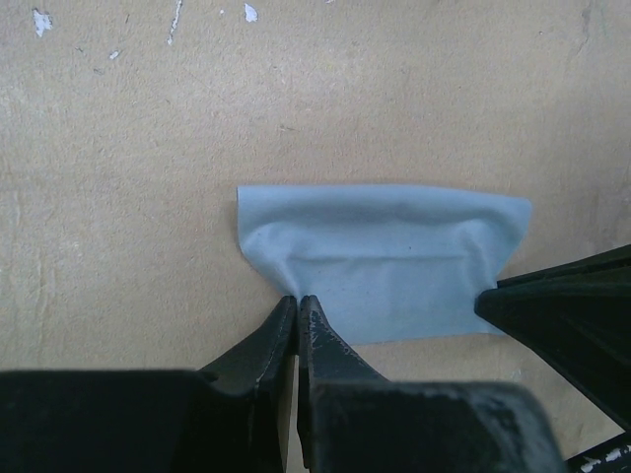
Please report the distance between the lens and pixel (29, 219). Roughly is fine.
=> About 125 mm
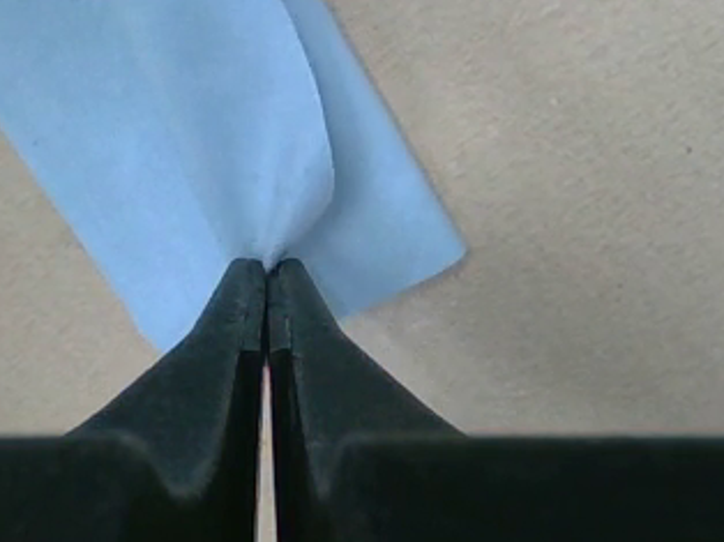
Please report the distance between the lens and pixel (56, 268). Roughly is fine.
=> About 178 mm
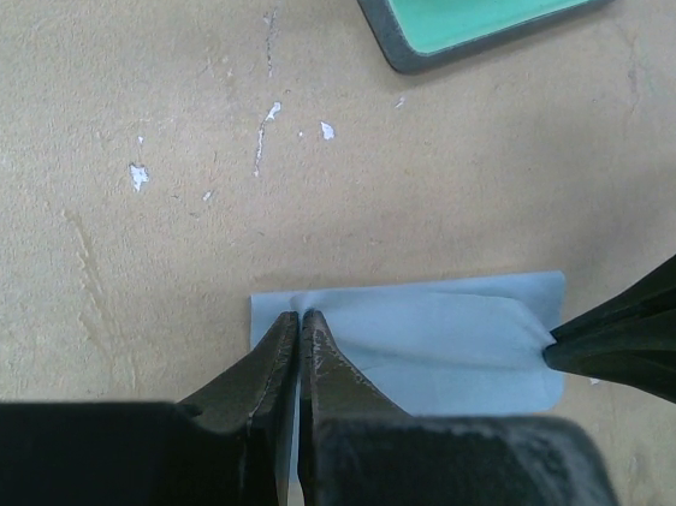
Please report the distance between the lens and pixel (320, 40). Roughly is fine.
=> About 184 mm
